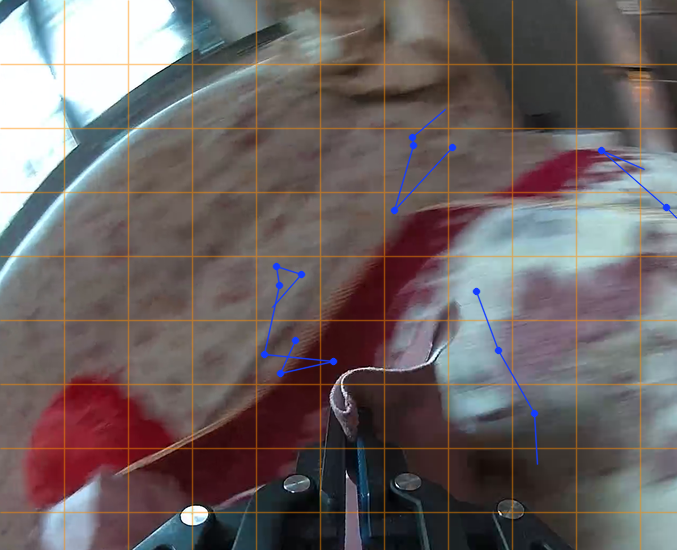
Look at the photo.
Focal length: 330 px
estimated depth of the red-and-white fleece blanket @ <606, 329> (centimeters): 13.0
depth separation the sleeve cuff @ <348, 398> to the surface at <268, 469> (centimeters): 19.1
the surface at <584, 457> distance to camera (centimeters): 10.9
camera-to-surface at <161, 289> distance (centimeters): 44.6
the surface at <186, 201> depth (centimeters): 44.2
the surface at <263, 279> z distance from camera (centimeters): 43.0
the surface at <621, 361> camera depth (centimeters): 11.2
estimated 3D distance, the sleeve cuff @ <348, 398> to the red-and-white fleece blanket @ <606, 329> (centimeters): 14.2
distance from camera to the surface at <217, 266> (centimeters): 46.0
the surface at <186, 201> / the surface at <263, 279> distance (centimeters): 17.2
